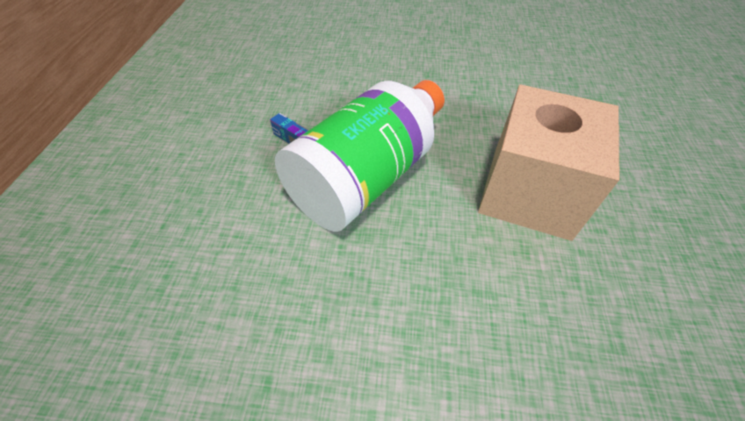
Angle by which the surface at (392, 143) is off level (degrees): 51
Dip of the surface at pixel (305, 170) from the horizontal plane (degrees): 90
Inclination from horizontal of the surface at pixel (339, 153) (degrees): 22
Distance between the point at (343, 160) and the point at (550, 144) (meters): 0.134
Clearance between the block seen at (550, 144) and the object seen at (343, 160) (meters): 0.049
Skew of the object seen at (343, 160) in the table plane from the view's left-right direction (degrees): 50
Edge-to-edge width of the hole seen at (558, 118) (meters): 0.032
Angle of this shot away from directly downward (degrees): 38
